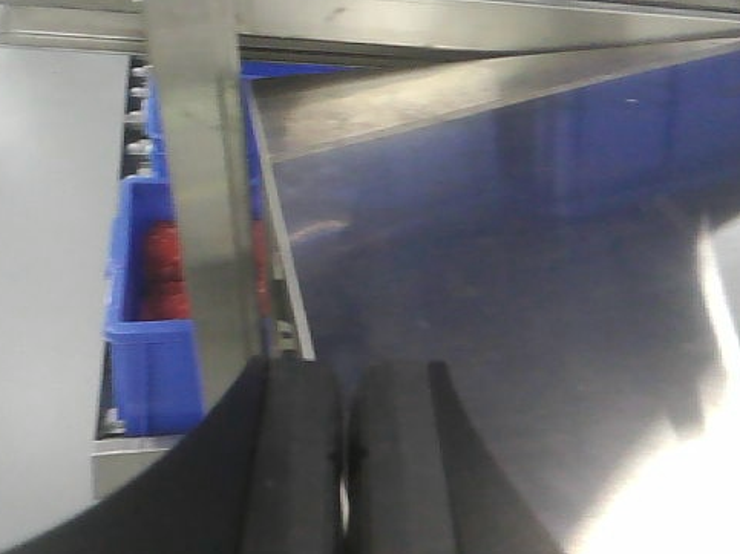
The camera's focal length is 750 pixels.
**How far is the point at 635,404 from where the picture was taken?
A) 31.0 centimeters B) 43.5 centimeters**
A

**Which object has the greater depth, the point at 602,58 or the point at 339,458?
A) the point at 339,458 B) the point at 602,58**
B

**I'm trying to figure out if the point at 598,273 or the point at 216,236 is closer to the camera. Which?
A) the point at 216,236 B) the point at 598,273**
B

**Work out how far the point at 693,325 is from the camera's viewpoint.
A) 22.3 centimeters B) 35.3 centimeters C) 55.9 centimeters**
B

